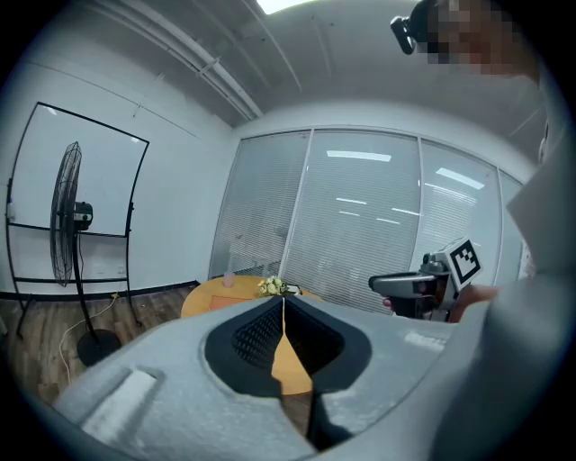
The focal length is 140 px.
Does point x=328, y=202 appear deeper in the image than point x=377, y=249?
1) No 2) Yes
2)
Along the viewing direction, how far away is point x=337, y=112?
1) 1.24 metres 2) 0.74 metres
1)
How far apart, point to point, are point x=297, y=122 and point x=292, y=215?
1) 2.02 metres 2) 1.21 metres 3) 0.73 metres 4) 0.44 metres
2)
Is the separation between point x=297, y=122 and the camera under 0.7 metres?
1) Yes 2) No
2)
